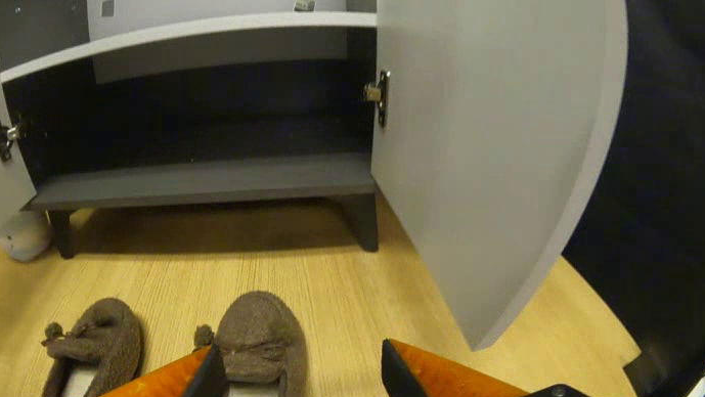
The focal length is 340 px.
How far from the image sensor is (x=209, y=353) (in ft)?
0.405

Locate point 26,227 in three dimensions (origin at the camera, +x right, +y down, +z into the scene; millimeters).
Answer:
(-490, 54, 309)

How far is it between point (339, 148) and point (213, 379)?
39.6 cm

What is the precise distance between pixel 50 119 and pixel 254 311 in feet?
1.499

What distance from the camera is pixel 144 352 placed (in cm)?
26.4

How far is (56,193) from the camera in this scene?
0.991 feet

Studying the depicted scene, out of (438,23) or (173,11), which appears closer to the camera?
(438,23)

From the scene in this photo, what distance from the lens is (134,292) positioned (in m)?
0.338

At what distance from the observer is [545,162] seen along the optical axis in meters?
0.132

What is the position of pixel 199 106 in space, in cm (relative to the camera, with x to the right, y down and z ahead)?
(-30.6, -21.4, 58.8)

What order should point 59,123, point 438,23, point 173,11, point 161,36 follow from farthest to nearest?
point 173,11
point 59,123
point 161,36
point 438,23

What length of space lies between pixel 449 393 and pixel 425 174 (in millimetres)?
190

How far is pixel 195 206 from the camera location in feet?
1.734

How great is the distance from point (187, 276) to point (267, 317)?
17.9 centimetres

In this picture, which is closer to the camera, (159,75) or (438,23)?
(438,23)

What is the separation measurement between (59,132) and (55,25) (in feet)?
0.732

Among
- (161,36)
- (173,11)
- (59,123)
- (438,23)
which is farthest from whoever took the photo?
(173,11)

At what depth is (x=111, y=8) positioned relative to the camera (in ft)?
1.402

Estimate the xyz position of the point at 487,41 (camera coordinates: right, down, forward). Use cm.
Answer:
(8.0, -9.7, 15.3)

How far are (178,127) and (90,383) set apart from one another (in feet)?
1.691

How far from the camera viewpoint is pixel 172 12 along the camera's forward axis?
485mm

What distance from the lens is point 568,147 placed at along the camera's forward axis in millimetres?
116
